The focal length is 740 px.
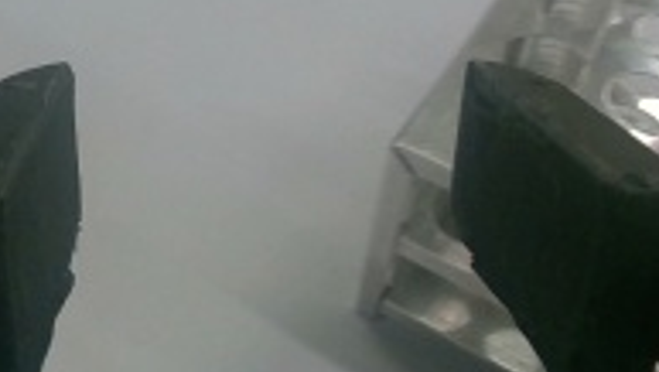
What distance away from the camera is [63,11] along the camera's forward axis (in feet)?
0.907

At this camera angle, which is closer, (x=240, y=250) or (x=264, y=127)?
(x=240, y=250)

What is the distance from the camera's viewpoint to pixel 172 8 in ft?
0.930

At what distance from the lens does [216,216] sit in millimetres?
228

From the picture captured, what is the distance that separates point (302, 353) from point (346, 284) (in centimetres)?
2.5

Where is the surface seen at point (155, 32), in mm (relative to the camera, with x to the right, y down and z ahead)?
(-67, -59, 275)

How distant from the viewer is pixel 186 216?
0.227 metres

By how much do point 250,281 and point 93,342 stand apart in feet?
0.154

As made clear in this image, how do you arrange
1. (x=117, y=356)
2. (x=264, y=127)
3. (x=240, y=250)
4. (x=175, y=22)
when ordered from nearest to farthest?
(x=117, y=356) → (x=240, y=250) → (x=264, y=127) → (x=175, y=22)

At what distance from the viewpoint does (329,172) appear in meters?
0.242

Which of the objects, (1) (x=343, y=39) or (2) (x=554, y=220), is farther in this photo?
(1) (x=343, y=39)

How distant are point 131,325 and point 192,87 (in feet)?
0.306

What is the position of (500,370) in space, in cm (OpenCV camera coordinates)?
(4.1, 4.5, 19.6)

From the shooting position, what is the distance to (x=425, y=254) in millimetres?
177

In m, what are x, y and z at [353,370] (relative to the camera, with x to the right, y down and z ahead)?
(0.005, 0.048, 0.203)

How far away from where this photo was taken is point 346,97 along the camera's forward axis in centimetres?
26.3

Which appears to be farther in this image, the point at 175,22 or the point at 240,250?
the point at 175,22

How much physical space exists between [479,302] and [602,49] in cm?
6.7

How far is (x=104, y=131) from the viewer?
244 millimetres

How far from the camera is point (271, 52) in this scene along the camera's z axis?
27.3 cm

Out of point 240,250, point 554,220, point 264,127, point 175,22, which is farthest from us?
point 175,22

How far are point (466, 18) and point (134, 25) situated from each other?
0.128 meters
